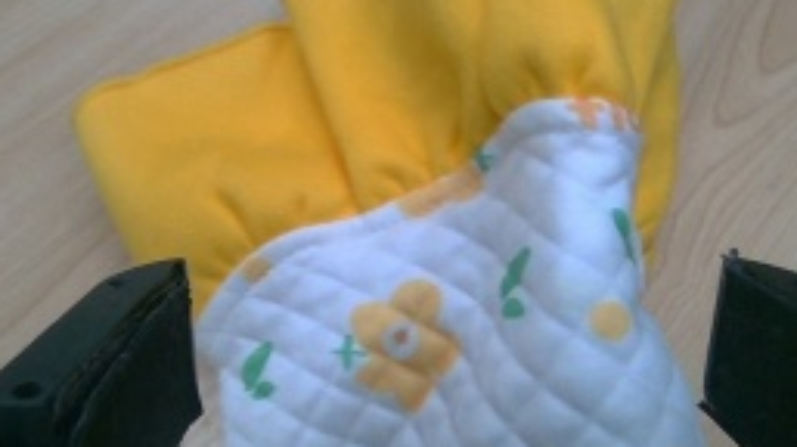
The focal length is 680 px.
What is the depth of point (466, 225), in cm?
15.6
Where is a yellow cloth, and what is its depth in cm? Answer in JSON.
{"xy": [485, 4], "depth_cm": 14.0}
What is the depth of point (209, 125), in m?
0.188
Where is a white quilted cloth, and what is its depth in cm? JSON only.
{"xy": [457, 401], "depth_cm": 14.6}
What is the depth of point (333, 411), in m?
0.162
